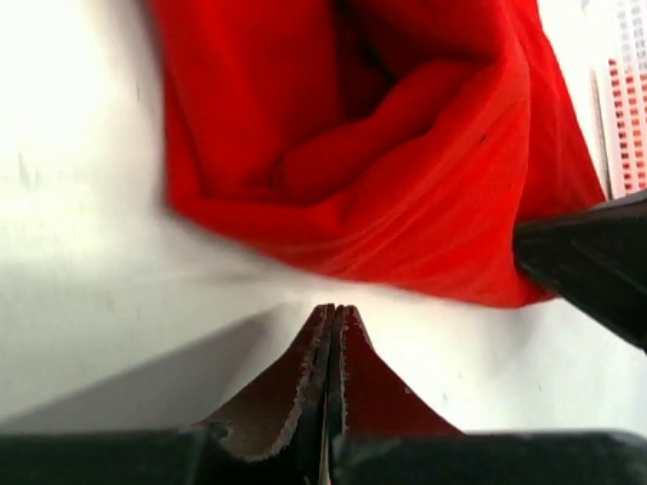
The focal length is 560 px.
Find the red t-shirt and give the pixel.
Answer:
(374, 87)

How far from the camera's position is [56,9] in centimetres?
11.4

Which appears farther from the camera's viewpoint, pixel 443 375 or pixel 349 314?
pixel 443 375

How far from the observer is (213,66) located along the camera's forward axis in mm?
127

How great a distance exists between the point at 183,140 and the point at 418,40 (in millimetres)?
66

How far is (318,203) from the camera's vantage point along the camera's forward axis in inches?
4.99

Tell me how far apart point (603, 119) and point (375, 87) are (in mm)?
471

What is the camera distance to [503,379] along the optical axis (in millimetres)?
288

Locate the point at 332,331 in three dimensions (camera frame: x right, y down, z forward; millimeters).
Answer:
(2, 19, 124)

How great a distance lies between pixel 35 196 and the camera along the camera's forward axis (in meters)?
0.109

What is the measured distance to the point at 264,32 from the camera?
141mm

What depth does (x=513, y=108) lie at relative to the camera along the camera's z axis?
5.87 inches

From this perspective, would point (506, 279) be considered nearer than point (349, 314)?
No

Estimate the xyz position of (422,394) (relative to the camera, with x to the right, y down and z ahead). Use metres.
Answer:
(0.040, 0.060, 0.220)

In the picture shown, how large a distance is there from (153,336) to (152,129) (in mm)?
47

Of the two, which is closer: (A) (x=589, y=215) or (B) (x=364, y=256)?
(B) (x=364, y=256)

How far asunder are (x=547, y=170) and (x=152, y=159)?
20.6 cm

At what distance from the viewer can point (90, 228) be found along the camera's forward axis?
11.7cm
